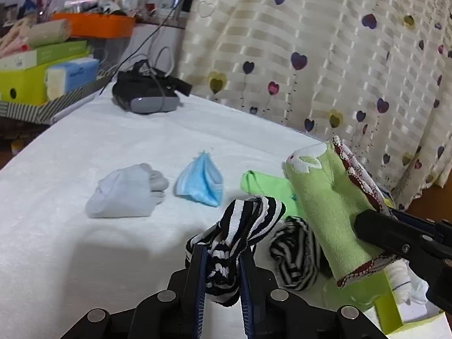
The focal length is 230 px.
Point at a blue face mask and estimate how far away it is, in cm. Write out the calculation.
Pixel: (200, 181)
Edges: (183, 171), (222, 184)
Apparent size = √((222 − 183)² + (184 − 171)²) = 41 px
True size ≈ 5.1 cm
Depth = focal length × true size / apparent size = 230 × 5.1 / 41 = 28.6 cm
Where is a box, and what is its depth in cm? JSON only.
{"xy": [61, 52], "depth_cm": 37.1}
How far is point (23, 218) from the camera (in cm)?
17.7
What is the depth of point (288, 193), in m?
0.35
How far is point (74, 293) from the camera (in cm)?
14.9
